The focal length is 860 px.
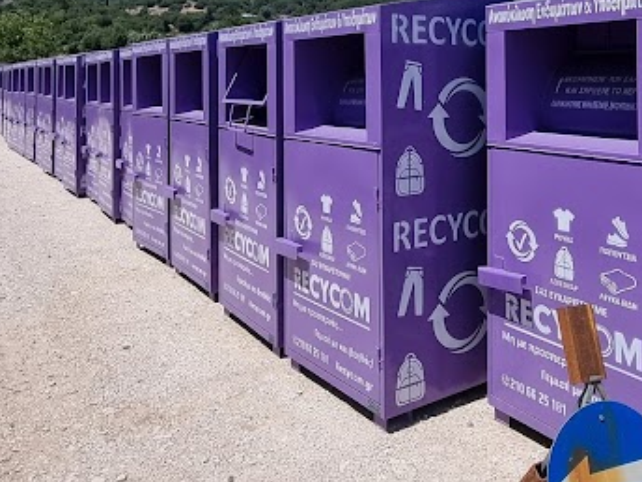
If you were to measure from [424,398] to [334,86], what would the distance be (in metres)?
1.91

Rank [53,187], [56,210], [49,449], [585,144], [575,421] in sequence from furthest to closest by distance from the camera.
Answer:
[53,187] > [56,210] > [49,449] > [585,144] > [575,421]

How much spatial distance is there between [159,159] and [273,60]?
3.22 m

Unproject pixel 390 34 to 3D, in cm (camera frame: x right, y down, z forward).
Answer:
(34, -98, 406)

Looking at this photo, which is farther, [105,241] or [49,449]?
[105,241]

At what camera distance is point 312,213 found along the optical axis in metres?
4.81

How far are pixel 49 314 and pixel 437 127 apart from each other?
145 inches

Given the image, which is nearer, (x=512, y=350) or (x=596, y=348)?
(x=596, y=348)

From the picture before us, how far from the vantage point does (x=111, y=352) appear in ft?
18.8

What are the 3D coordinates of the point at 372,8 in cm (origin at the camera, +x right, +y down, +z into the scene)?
(25, -112, 413)

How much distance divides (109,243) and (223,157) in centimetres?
356

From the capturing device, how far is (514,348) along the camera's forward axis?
392 centimetres

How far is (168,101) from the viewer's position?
7.55 meters

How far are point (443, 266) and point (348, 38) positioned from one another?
1.59 m

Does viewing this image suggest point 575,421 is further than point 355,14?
No

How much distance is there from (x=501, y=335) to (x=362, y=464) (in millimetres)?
876

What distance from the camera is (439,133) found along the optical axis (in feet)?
14.0

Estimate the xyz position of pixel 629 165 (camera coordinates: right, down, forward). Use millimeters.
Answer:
(1184, -291, 3178)

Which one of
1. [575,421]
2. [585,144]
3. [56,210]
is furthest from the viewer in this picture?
[56,210]

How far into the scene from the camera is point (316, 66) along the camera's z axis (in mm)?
4967

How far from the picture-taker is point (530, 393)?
12.6 feet

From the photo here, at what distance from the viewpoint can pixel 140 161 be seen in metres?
8.89

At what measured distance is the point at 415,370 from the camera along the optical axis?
4282mm
